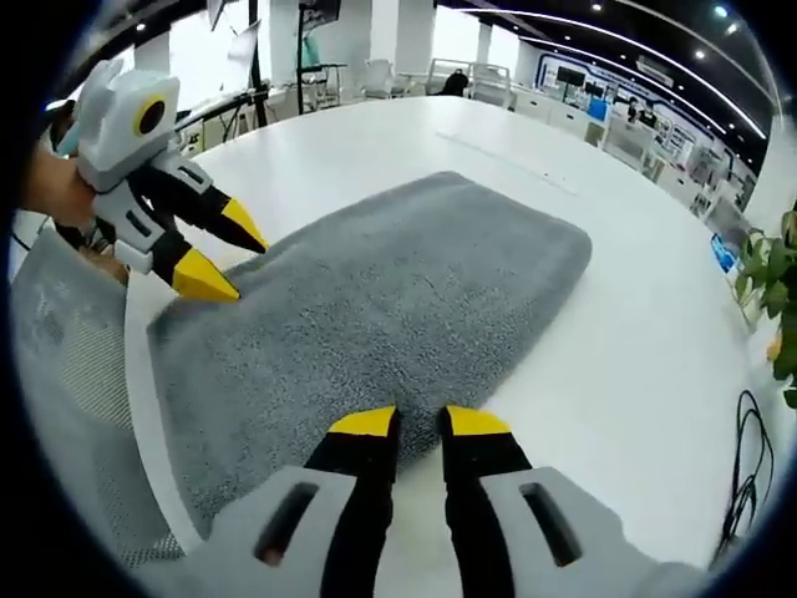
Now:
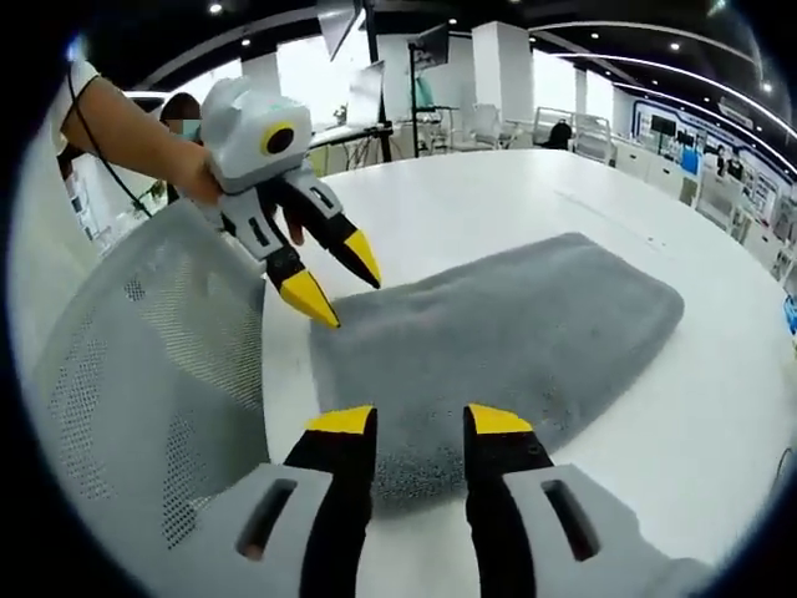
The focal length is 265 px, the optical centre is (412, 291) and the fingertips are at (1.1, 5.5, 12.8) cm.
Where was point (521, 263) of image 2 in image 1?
[383, 209]
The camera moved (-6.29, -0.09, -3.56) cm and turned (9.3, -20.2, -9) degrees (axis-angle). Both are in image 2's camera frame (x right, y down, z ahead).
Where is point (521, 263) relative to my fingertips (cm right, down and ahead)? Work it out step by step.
Same point in image 1: (383, 209)
Lens distortion: too large to triangulate
Depth by eye ≈ 29.5 cm
Right of the camera ≈ 12.9 cm
Down from the camera ≈ -3.3 cm
Offset = (right, down, depth) - fingertips = (12.9, -3.3, 29.5) - (1.1, 5.5, 12.8) = (11.8, -8.8, 16.7) cm
Would closing now pinch that exact spot? no
